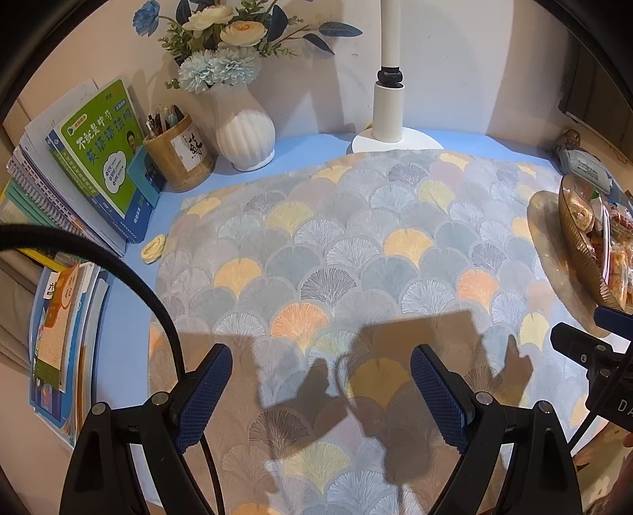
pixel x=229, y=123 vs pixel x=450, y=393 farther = pixel x=229, y=123
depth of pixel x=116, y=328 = 0.269 m
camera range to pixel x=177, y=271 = 0.282 m
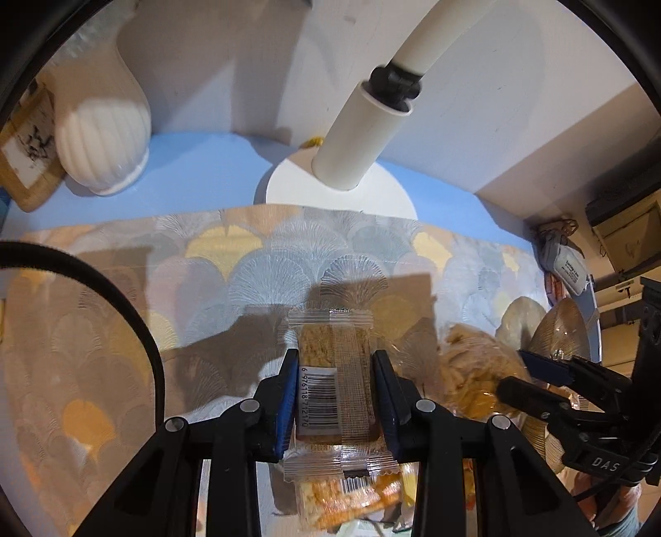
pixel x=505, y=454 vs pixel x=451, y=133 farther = pixel x=451, y=133
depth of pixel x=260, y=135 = 0.237 m
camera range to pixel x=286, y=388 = 0.090 m
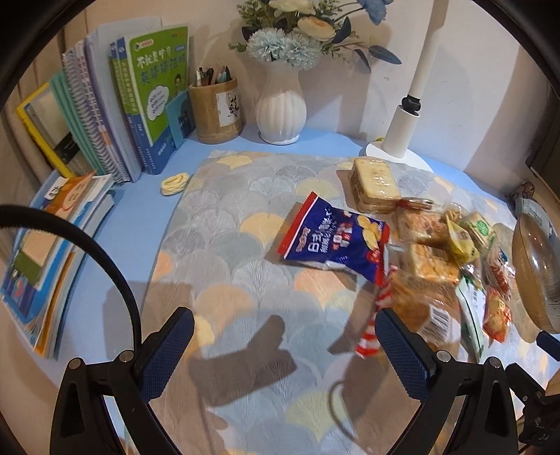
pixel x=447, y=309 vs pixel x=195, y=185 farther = pixel x=195, y=185
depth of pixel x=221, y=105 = 0.313 m
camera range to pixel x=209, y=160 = 0.332 m
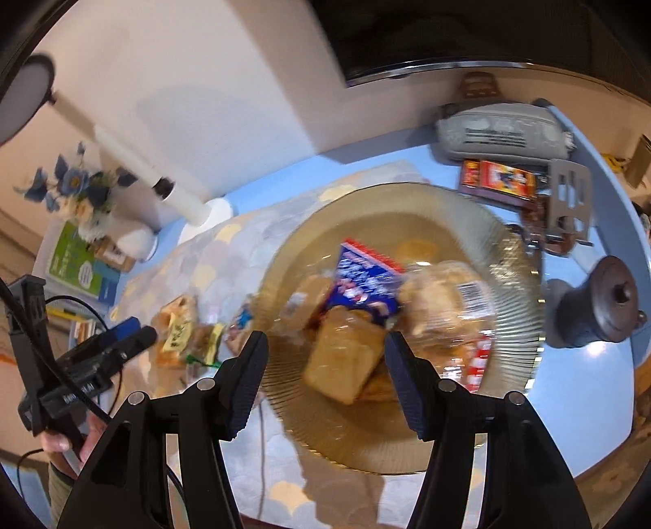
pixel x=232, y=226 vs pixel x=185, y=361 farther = pixel x=232, y=226
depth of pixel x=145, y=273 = 0.508 m
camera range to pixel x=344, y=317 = 0.219 m
